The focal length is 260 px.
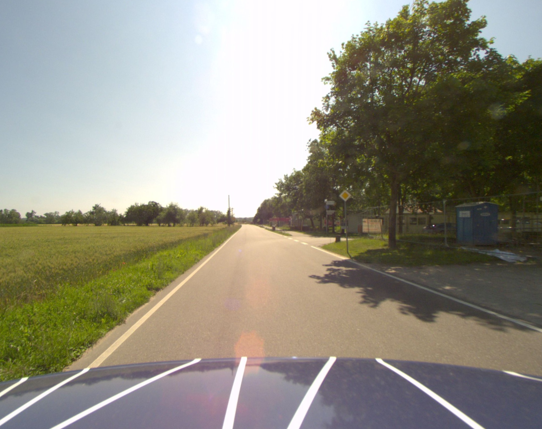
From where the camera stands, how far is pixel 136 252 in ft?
33.3

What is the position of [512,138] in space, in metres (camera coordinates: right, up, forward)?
(10.21, 3.21, 12.52)

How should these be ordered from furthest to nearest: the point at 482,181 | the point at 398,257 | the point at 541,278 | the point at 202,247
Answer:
the point at 482,181, the point at 202,247, the point at 398,257, the point at 541,278

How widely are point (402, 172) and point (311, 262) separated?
5520 mm

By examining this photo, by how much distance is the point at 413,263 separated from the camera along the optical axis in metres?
9.49

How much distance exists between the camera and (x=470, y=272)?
26.6ft

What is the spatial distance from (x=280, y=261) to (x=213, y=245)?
6701 mm

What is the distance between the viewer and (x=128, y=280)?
21.8 feet

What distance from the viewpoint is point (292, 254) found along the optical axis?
531 inches

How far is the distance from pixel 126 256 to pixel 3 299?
469 cm

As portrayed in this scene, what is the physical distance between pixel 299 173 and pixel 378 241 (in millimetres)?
40595

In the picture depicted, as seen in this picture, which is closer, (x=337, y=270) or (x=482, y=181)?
(x=337, y=270)

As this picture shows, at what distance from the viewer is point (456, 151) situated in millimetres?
9282

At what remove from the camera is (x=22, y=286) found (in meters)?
4.77

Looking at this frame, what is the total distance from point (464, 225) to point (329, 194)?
82.8ft

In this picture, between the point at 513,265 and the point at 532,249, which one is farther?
the point at 532,249

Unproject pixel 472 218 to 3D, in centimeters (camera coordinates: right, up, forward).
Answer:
(984, -22, 1407)

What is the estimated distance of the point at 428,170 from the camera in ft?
35.4

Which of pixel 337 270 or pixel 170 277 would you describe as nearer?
pixel 170 277

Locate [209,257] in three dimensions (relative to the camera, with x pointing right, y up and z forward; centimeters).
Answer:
(-316, -215, 1289)

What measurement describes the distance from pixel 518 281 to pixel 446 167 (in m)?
4.60

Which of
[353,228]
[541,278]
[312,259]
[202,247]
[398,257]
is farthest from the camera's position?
[353,228]

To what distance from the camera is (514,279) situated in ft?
23.0
